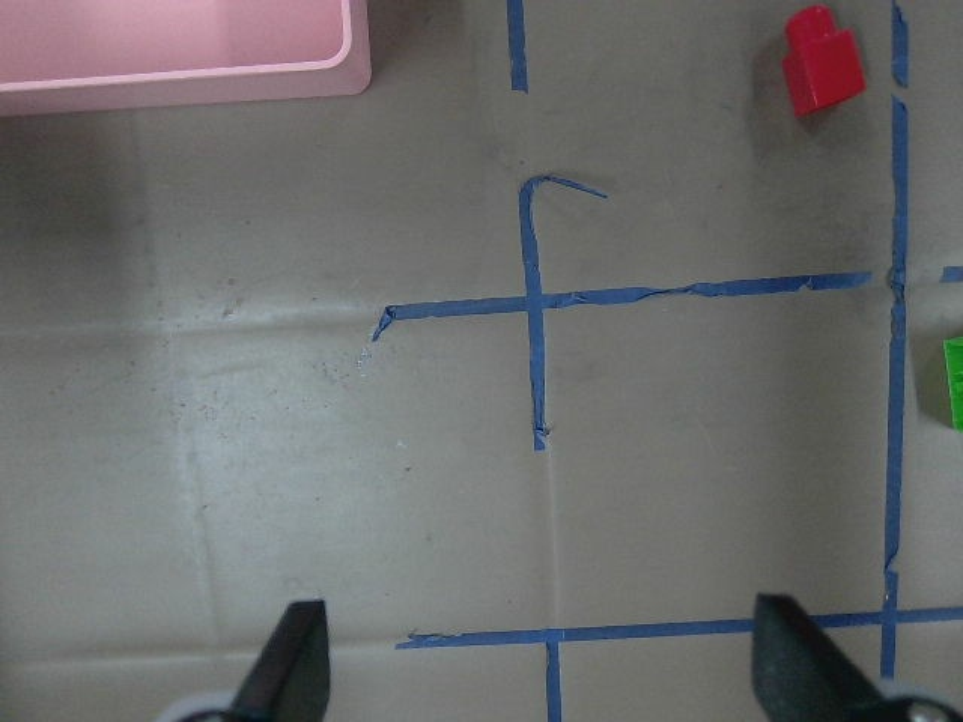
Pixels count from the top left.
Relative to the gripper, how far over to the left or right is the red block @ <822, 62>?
right: 0.183 m
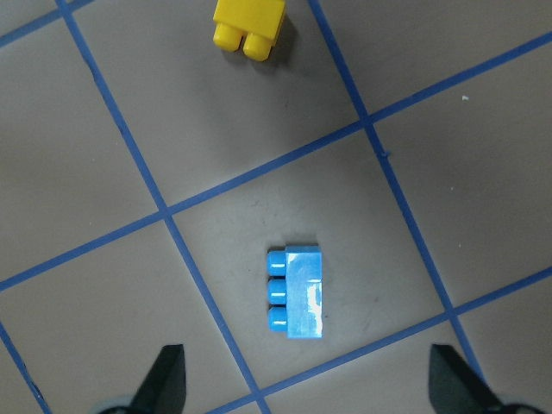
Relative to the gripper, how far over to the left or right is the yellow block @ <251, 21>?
left: 0.040 m
